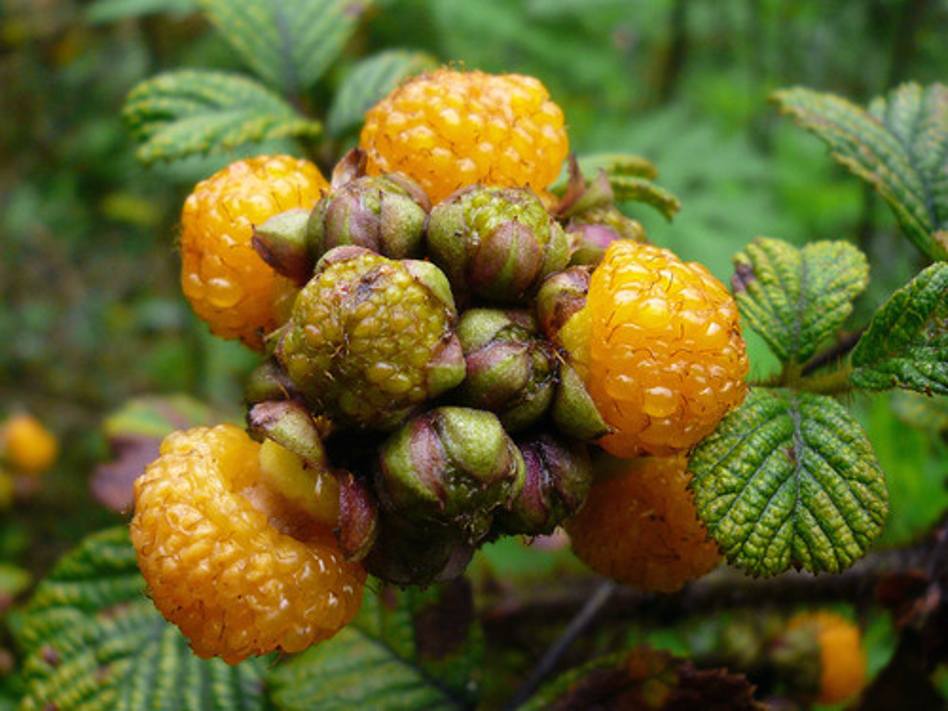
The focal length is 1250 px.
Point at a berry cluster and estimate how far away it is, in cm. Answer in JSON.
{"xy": [429, 370], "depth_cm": 5.7}
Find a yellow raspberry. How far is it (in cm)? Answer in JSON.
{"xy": [239, 548], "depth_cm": 5.9}
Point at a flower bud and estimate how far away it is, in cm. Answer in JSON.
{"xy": [450, 471], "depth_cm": 5.6}
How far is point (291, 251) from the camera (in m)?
0.062
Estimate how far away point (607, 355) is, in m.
0.059
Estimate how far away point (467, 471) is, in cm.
5.6
